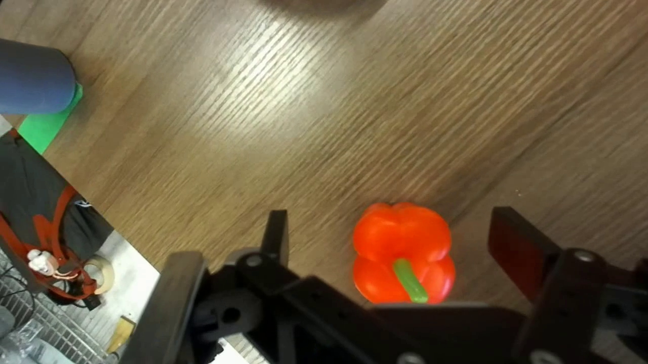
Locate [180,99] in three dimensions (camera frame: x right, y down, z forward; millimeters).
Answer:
(-90, -52, 230)

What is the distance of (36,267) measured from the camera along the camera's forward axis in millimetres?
917

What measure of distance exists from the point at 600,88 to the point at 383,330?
18.7 centimetres

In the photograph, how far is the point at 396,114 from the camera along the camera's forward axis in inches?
8.21

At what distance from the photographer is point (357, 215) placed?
0.223 meters

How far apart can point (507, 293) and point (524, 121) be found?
99 millimetres

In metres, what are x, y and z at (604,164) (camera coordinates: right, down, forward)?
(0.146, -0.010, 0.195)

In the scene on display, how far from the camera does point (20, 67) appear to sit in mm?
205

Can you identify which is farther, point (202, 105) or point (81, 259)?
point (81, 259)

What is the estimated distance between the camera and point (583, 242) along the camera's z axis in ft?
0.668

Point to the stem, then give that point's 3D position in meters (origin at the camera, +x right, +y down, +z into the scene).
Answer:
[409, 280], at (0.039, 0.045, 0.171)

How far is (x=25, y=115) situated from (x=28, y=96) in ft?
0.170

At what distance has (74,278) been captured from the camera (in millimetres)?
978

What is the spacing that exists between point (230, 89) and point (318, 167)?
0.071 m

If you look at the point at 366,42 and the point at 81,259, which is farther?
the point at 81,259

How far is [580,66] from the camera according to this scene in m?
0.189

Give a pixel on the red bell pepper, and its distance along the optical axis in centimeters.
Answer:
(403, 243), 17.7 centimeters

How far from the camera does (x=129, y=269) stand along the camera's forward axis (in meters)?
1.079

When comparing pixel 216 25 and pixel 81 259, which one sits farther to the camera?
pixel 81 259
